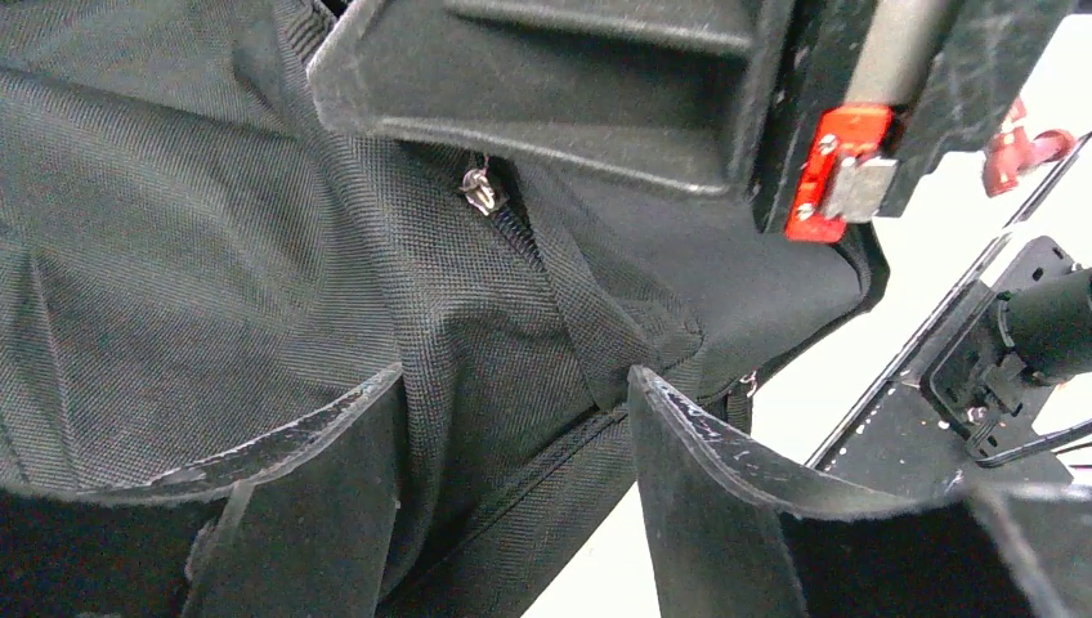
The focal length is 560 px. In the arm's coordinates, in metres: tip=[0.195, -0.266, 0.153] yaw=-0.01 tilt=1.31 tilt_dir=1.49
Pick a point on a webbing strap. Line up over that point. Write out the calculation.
Webbing strap: pixel (580, 310)
Spot straight below the gripper: (521, 377)
Gap right in the image ≈ 0.010 m
Gap up in the image ≈ 0.013 m
Image right, in the arm's axes = (cos(yaw), sin(yaw)) = (cos(-0.01), sin(-0.01)) = (1.000, -0.010)
Image up, in the arm's axes = (-sin(yaw), cos(yaw)) = (0.010, 1.000)
Move = gap right × image right + gap up × image up = 0.010 × (1.000, -0.010) + 0.013 × (0.010, 1.000) = (0.010, 0.013) m
New position = tip + move = (0.195, -0.266) + (0.010, 0.013) = (0.205, -0.253) m
Distance to move = √(0.010² + 0.013²) = 0.016 m
Lined up already (within 0.02 m)? 0.016 < 0.02, so yes
